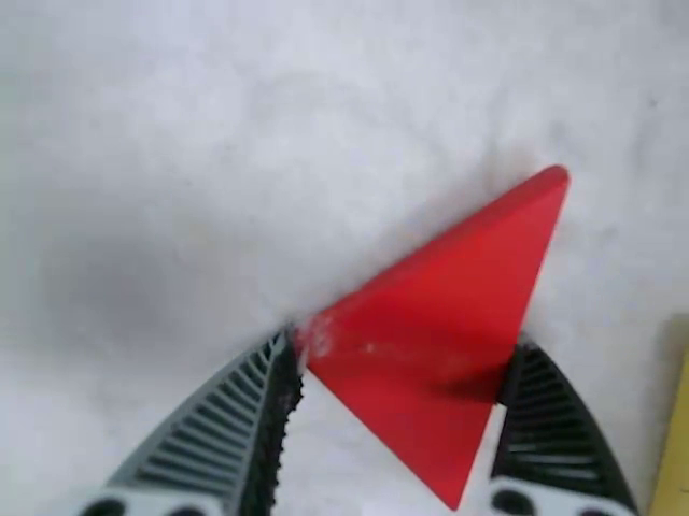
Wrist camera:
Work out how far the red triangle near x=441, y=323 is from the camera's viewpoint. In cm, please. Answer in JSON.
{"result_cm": 10.7}

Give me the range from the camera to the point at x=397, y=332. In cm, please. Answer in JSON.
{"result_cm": 10.9}

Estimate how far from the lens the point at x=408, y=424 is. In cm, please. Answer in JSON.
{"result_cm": 12.1}

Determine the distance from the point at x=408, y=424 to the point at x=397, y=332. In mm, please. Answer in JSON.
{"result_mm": 27}

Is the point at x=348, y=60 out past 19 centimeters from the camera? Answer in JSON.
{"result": false}

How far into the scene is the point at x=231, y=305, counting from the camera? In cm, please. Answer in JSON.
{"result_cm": 11.3}

